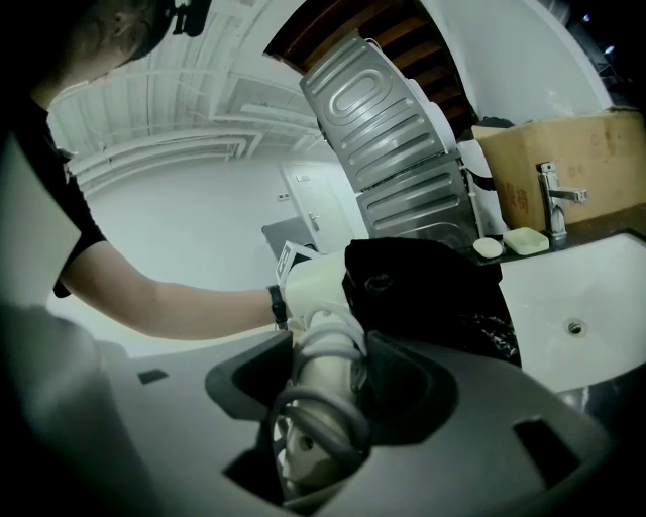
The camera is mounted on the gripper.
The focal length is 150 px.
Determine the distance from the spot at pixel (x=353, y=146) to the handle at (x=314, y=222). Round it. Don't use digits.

Six feet.

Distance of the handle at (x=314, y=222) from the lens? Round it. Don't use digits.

Eight feet.

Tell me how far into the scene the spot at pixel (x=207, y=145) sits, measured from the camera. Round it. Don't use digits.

Four feet.

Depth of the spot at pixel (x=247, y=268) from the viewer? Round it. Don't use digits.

Six feet.

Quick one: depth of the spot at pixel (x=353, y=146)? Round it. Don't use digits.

Two feet.

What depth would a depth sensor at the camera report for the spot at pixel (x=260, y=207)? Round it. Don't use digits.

Six feet.

